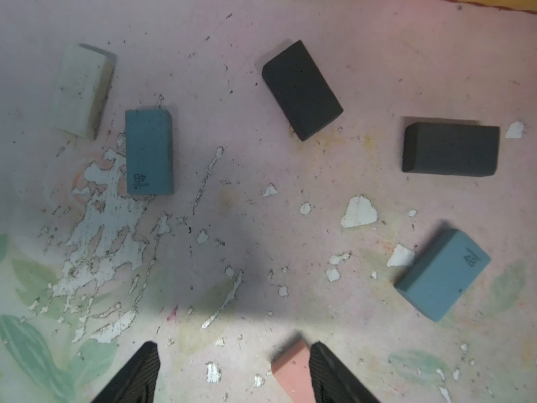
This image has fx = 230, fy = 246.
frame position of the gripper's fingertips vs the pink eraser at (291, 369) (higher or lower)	Higher.
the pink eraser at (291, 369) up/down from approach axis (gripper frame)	Down 0.044 m.
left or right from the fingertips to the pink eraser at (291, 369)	Right.
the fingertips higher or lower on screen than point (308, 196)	Lower.
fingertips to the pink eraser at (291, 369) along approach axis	0.013 m.
